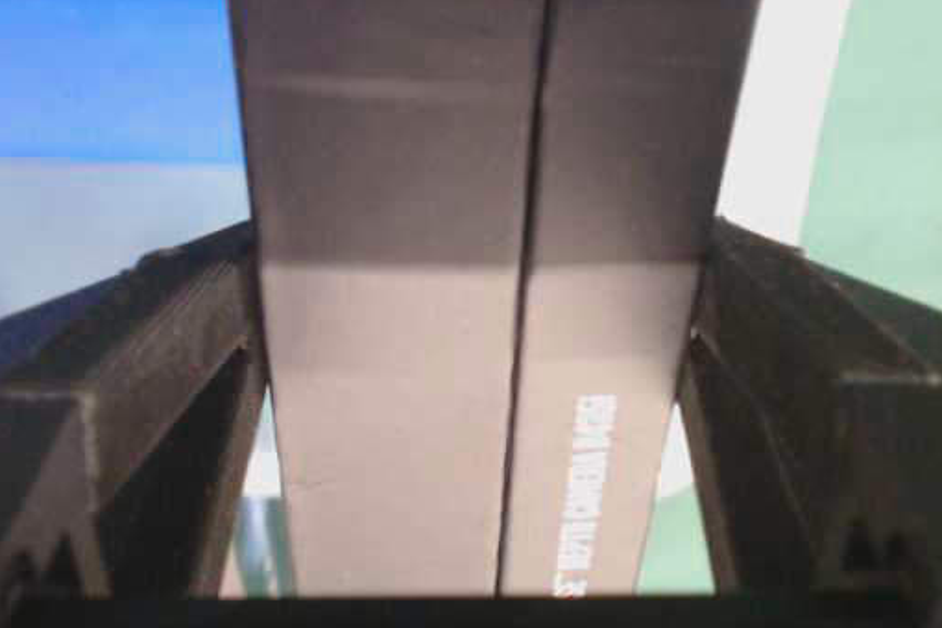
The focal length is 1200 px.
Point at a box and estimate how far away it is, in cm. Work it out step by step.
Position in the image: (484, 113)
Edge pixels: (248, 169), (721, 169)
Span in the image = 721 − 248 = 473 px
True span ≈ 4.9 cm
Distance from the camera = focal length × true span ÷ span in the image = 1200 × 4.9 ÷ 473 = 12.4 cm
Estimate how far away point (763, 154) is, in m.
0.24
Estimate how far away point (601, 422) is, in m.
0.15
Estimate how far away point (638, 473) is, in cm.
15.2
